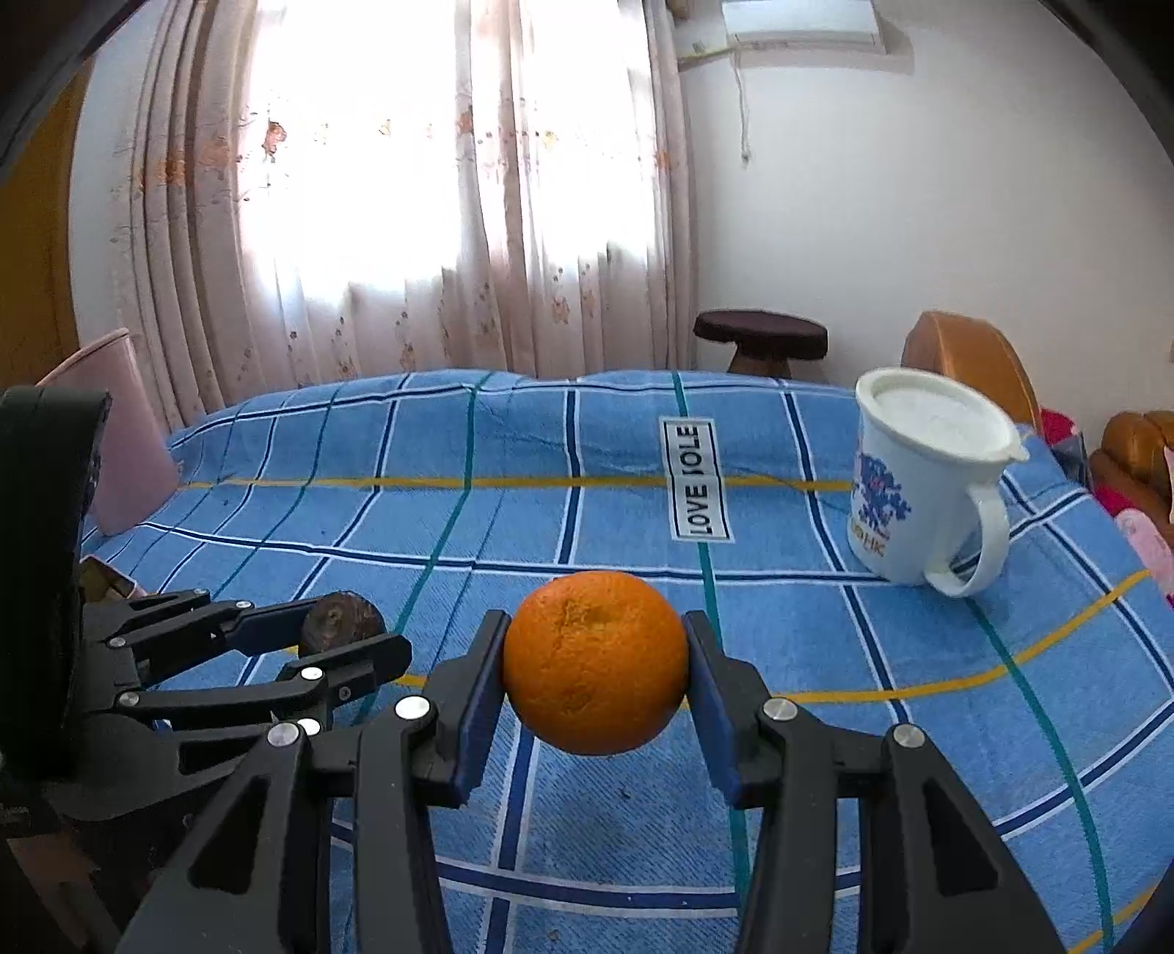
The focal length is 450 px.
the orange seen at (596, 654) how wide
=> Somewhere near 0.042 m.
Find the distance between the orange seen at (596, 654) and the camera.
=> Close to 0.092 m.
